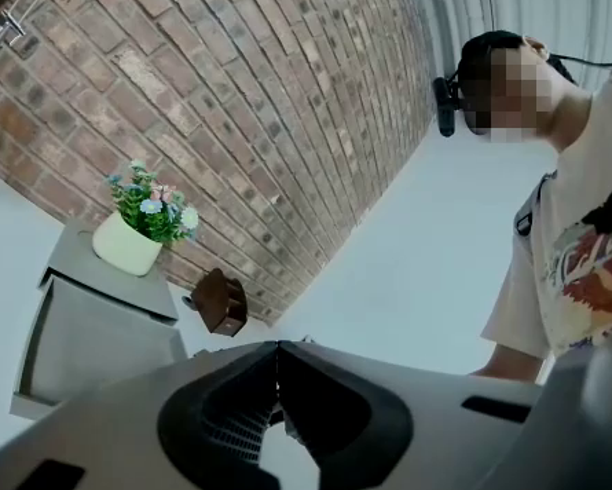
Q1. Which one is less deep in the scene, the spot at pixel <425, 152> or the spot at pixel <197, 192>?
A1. the spot at pixel <197, 192>

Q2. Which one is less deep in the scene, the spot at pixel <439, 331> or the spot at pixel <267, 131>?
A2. the spot at pixel <267, 131>

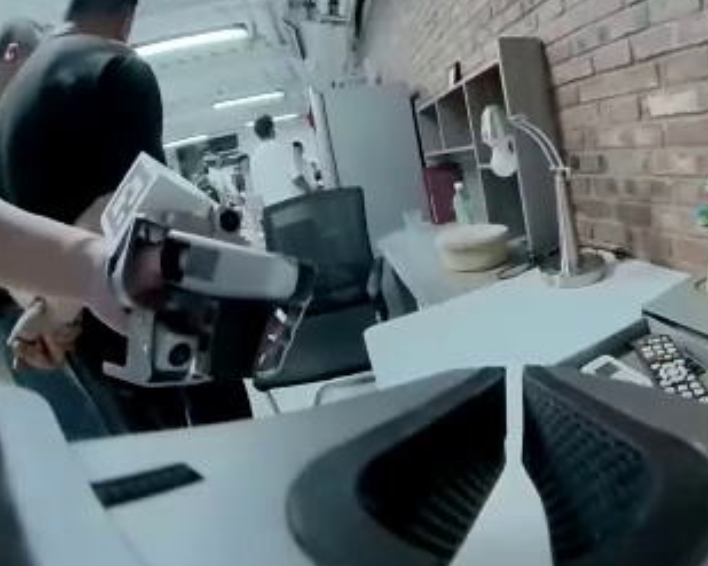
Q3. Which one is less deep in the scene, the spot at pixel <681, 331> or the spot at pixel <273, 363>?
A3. the spot at pixel <273, 363>

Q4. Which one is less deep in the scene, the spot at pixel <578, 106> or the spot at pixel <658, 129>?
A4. the spot at pixel <658, 129>

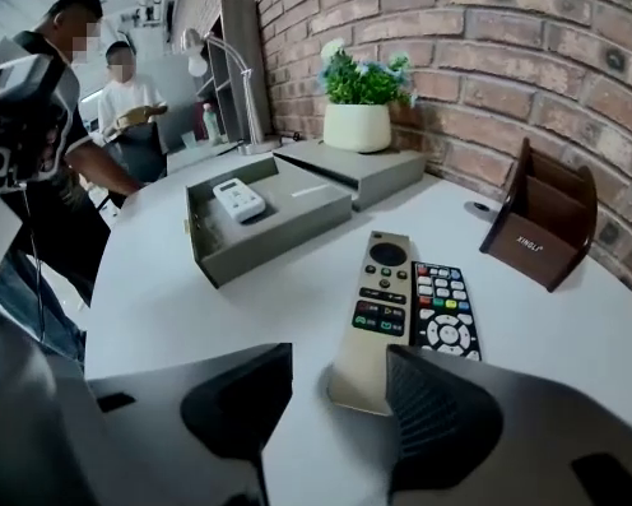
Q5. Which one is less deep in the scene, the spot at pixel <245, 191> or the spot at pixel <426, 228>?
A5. the spot at pixel <426, 228>

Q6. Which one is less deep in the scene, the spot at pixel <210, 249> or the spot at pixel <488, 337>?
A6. the spot at pixel <488, 337>

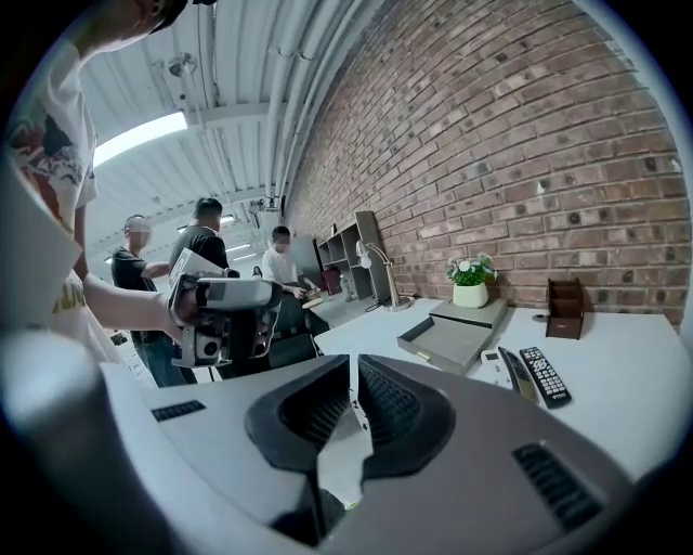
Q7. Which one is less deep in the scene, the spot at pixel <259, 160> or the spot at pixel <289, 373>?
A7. the spot at pixel <289, 373>

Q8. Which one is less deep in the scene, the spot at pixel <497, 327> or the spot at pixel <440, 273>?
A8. the spot at pixel <497, 327>

